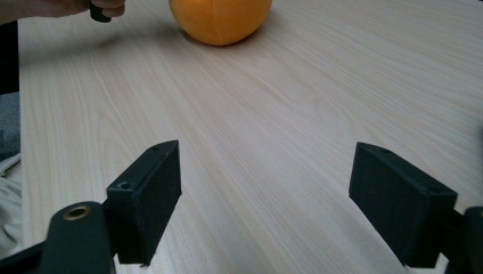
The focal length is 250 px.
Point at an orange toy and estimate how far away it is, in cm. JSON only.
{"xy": [219, 21], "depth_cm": 27.1}
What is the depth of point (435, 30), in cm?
31.3
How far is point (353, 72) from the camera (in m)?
0.262
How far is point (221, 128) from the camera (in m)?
0.217
